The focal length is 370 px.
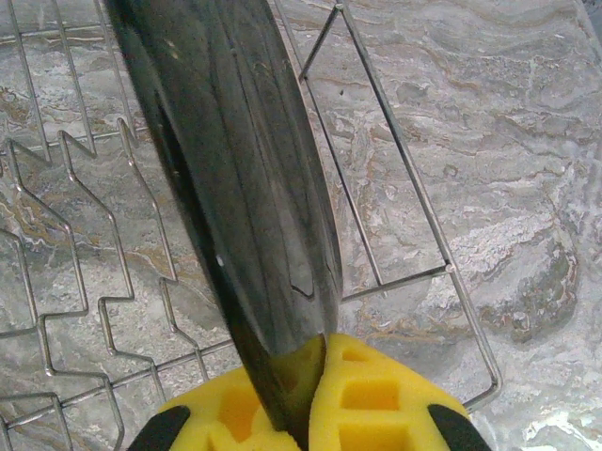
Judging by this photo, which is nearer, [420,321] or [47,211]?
[47,211]

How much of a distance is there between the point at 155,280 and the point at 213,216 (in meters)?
0.210

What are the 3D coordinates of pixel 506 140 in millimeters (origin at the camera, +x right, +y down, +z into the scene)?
(190, -80, 340)

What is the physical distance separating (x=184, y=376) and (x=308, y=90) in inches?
9.08

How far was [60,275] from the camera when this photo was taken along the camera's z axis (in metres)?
0.230

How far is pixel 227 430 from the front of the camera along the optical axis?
59 millimetres

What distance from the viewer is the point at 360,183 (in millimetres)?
294

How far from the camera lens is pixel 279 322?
0.068m

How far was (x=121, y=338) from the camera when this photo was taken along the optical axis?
0.230m

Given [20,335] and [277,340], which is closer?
[277,340]

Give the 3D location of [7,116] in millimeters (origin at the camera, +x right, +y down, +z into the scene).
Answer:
(-198, -74, 245)

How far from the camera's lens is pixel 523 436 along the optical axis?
27.6 cm

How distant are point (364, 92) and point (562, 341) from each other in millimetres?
267

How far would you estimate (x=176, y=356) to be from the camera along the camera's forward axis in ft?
0.769

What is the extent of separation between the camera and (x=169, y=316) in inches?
9.42

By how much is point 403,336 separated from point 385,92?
0.674ft

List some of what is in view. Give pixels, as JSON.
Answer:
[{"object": "glossy black plate", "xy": [245, 188]}]

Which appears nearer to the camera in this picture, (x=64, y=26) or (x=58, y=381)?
(x=58, y=381)
